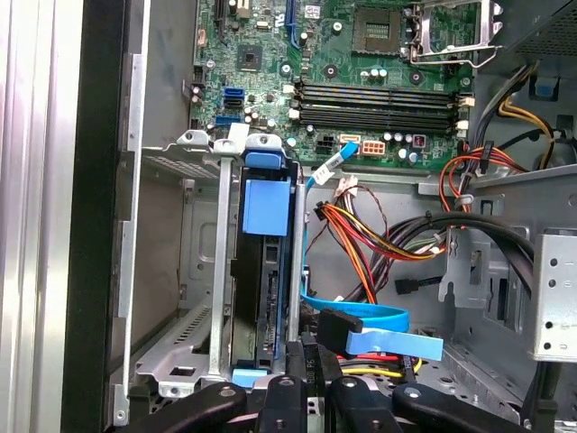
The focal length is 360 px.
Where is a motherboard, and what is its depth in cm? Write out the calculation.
Location: (317, 72)
Opposite edges: (192, 77), (472, 87)
Apparent size = sqrt((472 - 192)**2 + (87 - 77)**2) = 280 px
Actual size ~ 24.6 cm
Distance = focal length * actual size / apparent size = 360 * 24.6 / 280 = 31.6 cm
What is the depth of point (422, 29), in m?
0.31
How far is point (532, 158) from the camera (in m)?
0.33
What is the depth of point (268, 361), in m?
0.18
